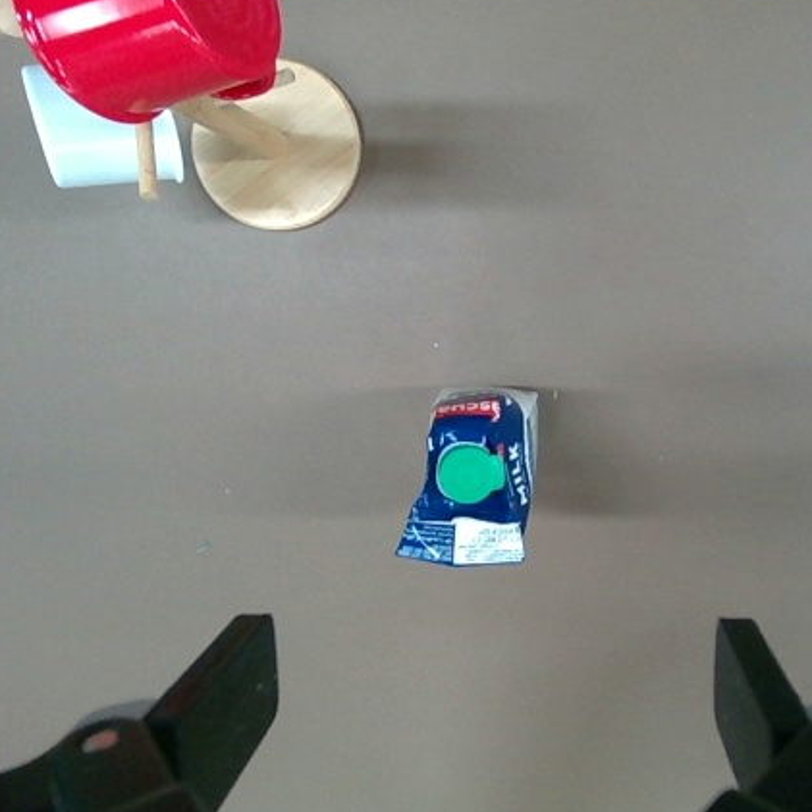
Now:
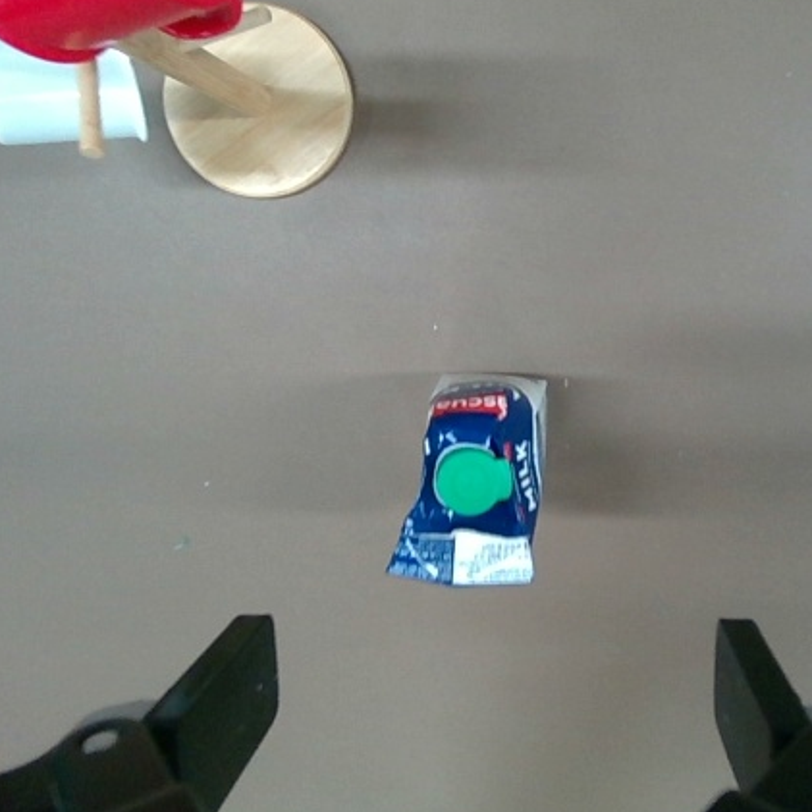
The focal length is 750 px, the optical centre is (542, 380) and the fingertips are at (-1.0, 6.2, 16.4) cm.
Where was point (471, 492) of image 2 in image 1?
[469, 483]
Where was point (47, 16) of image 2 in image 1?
[120, 87]
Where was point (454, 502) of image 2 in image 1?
[454, 493]
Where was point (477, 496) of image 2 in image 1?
[474, 487]
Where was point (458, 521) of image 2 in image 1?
[457, 510]
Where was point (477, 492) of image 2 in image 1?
[474, 484]
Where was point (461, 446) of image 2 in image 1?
[460, 444]
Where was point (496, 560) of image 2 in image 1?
[492, 543]
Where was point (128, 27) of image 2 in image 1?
[183, 95]
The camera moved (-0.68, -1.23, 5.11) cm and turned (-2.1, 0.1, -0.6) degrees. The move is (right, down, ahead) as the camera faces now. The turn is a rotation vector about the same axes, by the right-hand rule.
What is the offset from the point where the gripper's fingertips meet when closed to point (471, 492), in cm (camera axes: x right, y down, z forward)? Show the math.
Match in image 1: (469, 483)
Lens distortion: small
With the camera's turn undone = (469, 483) rotated by (2.1, -0.1, 0.6) degrees = (467, 454)
Parallax in y = 454 − 492 = -38 px
Pixels from centre = 454 − 380 = 74 px
Depth = (focal length × move down − pixels from centre × move ahead) ÷ parallax = (750 × (-1.23) − 74 × 5.11) ÷ (-38) = (-922.5 − 378.14) ÷ (-38) = -1300.64 ÷ (-38) = 34.2 cm
Right of the camera = (x − centre x) × depth ÷ focal length = (471 − 542) × 34.2 ÷ 750 = -3.2 cm
Down from the camera = (y − centre y) × depth ÷ focal length = (492 − 380) × 34.2 ÷ 750 = 5.1 cm
From the fingertips = (right, down, depth) − fingertips = (-3.2, 5.1, 34.2) − (-1.0, 6.2, 16.4) = (-2.2, -1.1, 17.8) cm
Between the fingers? no
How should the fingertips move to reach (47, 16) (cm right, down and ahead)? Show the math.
Match in image 1: (120, 87)
Lens distortion: small
With the camera's turn undone = (120, 87) rotated by (2.1, -0.1, 0.6) degrees = (115, 50)
Parallax in x = 115 − 47 = 68 px
Pixels from centre = 115 − 542 = -427 px
Depth = (focal length × move right − pixels from centre × move ahead) ÷ parallax = (750 × (-0.68) − (-427) × 5.11) ÷ 68 = (-510 − (-2181.97)) ÷ 68 = 1671.97 ÷ 68 = 24.6 cm
Right of the camera ≈ -16.4 cm
Down from the camera ≈ -12.1 cm
From the fingertips = (right, down, depth) − fingertips = (-16.4, -12.1, 24.6) − (-1.0, 6.2, 16.4) = (-15.4, -18.3, 8.2) cm
Between the fingers? no
